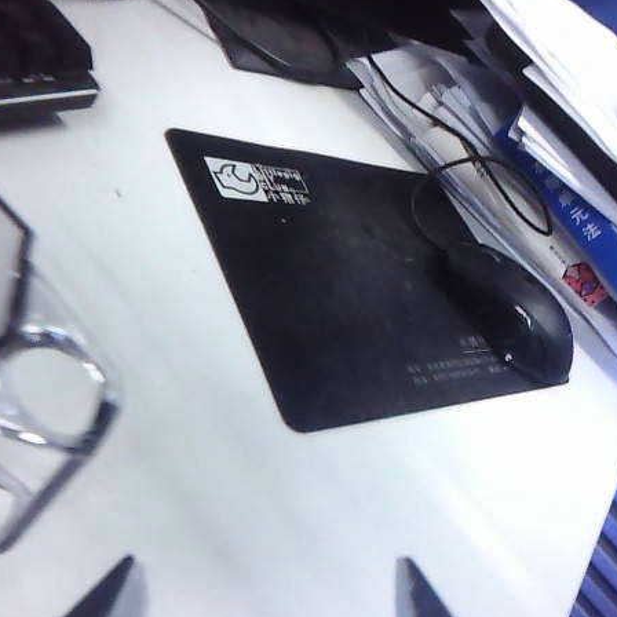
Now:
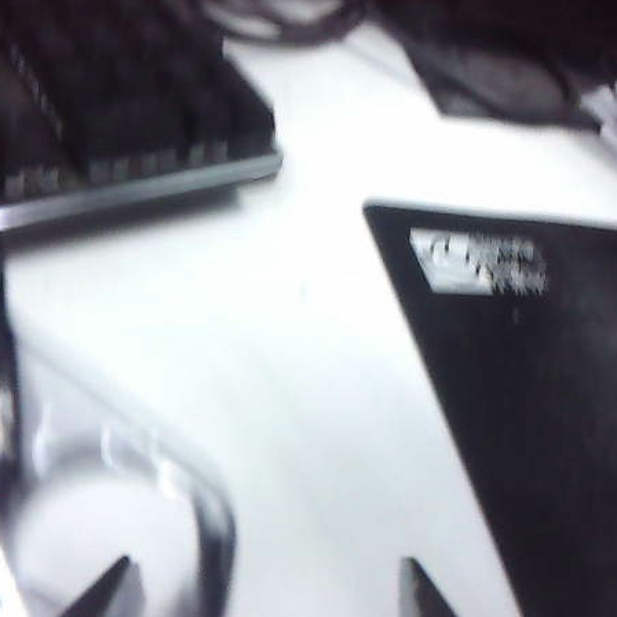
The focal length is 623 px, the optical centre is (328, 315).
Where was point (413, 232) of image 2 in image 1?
[207, 156]
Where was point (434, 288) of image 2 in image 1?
[222, 198]
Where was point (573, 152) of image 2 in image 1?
[337, 105]
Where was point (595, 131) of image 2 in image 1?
[355, 91]
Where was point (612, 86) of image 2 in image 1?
[370, 56]
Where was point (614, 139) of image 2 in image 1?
[369, 98]
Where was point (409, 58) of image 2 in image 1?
[206, 16]
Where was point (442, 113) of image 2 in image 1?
[233, 66]
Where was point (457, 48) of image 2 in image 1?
[247, 11]
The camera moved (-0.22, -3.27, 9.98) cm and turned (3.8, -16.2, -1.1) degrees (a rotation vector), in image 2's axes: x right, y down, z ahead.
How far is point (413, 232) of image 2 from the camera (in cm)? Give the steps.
Same point in image 1: (207, 156)
Lens distortion: small
Without the rotation = (207, 156) rotated by (-3.8, 16.2, 1.1) degrees = (388, 201)
Shift in y = 201 − 232 = -31 px
Pixels from centre = 201 − 315 = -114 px
Depth = (focal length × move down − pixels from centre × move ahead) / shift = (623 × (-3.27) − (-114) × 9.98) / (-31) = (-2037.21 − (-1137.72)) / (-31) = -899.49 / (-31) = 29.0 cm
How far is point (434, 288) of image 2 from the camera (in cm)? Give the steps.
Same point in image 1: (222, 198)
Lens distortion: small
Without the rotation = (222, 198) rotated by (-3.8, 16.2, 1.1) degrees = (402, 241)
Shift in y = 241 − 288 = -47 px
Pixels from centre = 241 − 315 = -74 px
Depth = (focal length × move down − pixels from centre × move ahead) / shift = (623 × (-3.27) − (-74) × 9.98) / (-47) = (-2037.21 − (-738.52)) / (-47) = -1298.69 / (-47) = 27.6 cm
